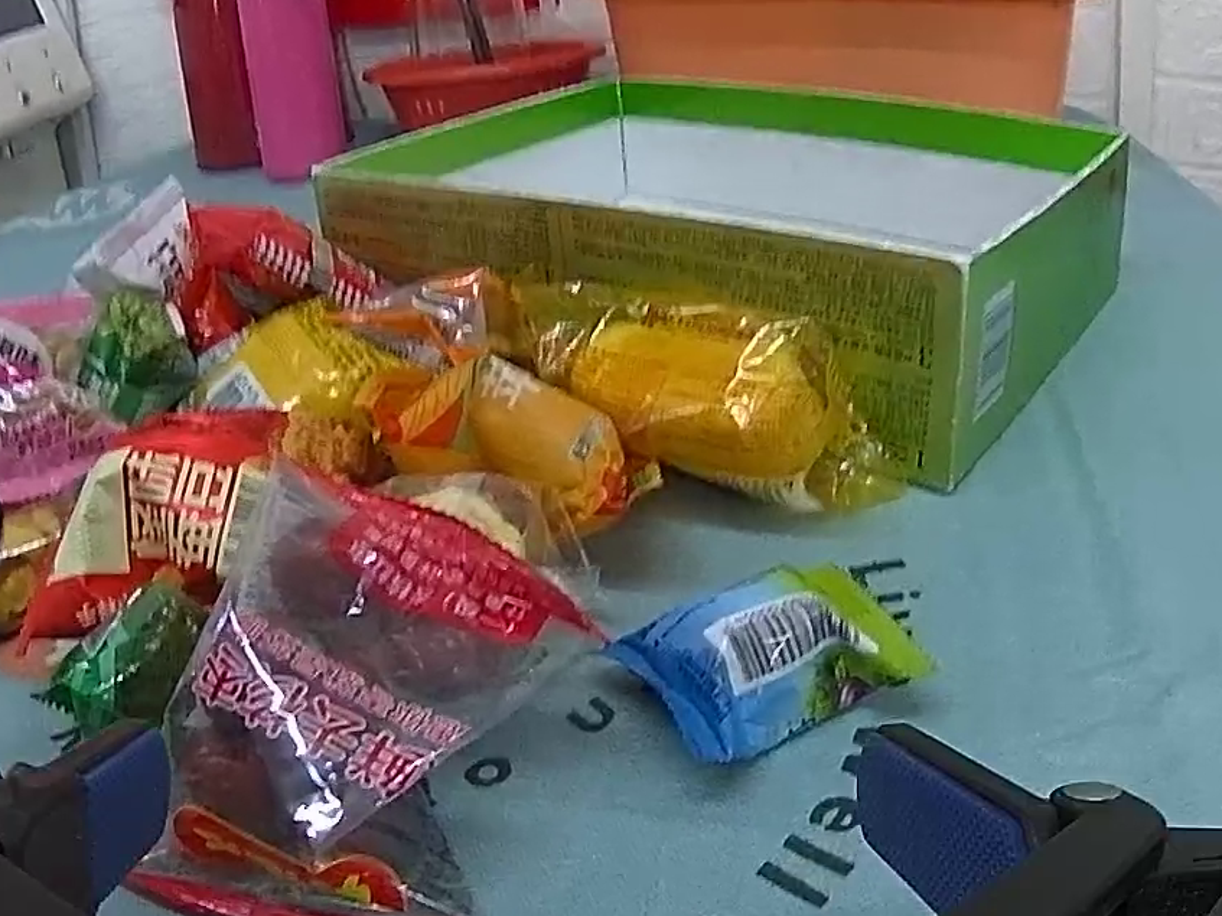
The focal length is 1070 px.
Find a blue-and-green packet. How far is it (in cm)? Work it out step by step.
Location: (766, 661)
Endpoints: (734, 586), (806, 731)
Size in the image = sqrt((806 - 734)**2 + (731 - 586)**2) = 162 px
Actual size ~ 3.3 cm
Depth = focal length * actual size / size in the image = 1070 * 3.3 / 162 = 21.8 cm
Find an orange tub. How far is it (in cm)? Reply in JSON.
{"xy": [846, 25], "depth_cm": 54.2}
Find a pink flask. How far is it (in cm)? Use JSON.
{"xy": [290, 39], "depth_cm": 68.7}
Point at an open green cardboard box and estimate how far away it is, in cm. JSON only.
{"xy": [976, 335], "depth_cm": 26.2}
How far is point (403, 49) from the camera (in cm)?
84.6
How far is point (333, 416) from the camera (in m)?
0.303
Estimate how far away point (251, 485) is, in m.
0.248
